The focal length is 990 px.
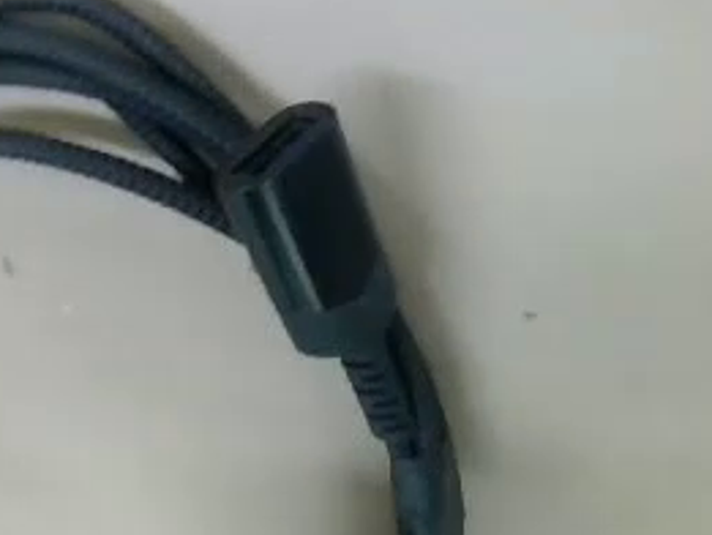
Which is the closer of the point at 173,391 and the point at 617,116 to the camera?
the point at 617,116

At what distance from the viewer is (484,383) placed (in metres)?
0.169

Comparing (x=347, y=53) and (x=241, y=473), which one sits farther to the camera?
(x=241, y=473)

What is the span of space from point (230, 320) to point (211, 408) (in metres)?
0.019

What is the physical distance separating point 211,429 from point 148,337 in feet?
0.070

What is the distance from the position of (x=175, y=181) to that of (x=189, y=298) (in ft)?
0.084

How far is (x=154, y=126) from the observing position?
143 mm

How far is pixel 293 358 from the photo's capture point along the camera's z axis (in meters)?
0.169

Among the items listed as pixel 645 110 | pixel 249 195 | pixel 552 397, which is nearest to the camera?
pixel 249 195

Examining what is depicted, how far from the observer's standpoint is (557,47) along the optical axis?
142 mm

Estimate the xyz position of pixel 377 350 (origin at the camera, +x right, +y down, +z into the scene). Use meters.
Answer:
(0.003, 0.012, 0.140)

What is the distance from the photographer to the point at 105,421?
0.178 metres

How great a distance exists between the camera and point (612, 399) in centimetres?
16.8

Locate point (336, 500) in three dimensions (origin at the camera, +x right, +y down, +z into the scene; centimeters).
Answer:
(-0.4, 4.3, 18.2)

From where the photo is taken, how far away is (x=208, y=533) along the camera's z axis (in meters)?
0.188

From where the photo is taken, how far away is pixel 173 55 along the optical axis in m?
0.140

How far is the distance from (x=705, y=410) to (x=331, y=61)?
0.292 ft

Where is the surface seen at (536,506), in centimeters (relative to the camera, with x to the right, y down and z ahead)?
(3.3, 4.5, 17.9)

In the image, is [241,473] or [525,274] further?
[241,473]

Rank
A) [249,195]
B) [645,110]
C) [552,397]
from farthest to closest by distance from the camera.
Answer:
1. [552,397]
2. [645,110]
3. [249,195]

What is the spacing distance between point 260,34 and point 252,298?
0.146ft

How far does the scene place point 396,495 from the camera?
16.5 cm
